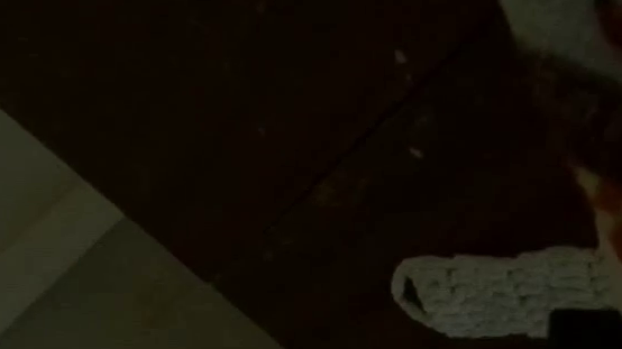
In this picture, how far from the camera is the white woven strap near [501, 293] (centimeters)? Around 30.9 cm.
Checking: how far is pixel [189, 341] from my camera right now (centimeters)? Looks like 171.2 cm.
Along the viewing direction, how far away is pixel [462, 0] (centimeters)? Its depth is about 24.0 cm.
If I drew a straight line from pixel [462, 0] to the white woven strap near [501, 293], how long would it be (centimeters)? Around 12.2 cm, point to point.
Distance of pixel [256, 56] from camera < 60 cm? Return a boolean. True
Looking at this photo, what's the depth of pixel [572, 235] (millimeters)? Maybe 273 mm.
